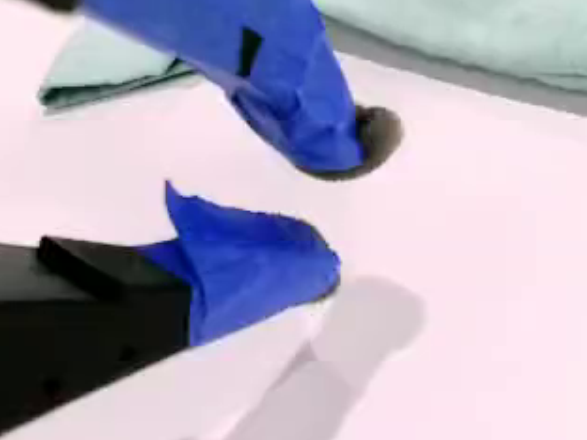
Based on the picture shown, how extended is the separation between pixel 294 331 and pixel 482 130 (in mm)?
55

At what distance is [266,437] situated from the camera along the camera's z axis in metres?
0.125

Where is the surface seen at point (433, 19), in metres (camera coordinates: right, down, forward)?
(0.031, -0.043, 0.164)

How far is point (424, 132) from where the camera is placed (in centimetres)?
15.4

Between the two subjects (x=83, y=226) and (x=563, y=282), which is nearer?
(x=563, y=282)

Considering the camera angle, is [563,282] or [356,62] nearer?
[563,282]

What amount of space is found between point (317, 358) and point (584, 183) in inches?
2.27

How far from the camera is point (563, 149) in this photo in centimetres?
13.8

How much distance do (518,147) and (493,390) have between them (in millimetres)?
51

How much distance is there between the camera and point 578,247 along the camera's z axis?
0.407 ft

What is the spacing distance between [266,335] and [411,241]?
0.106ft

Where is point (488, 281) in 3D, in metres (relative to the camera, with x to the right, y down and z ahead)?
(0.034, 0.011, 0.127)

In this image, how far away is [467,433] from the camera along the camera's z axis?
11.2 centimetres

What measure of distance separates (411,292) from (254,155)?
53mm

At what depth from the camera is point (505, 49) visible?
15.1 cm

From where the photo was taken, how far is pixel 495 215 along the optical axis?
5.31 inches

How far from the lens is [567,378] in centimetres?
11.1

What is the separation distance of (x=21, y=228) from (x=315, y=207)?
0.240 ft

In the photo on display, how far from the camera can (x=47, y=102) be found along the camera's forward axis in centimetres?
20.4

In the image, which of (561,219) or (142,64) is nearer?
(561,219)

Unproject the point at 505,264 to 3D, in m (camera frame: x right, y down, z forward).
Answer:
(0.037, 0.008, 0.128)
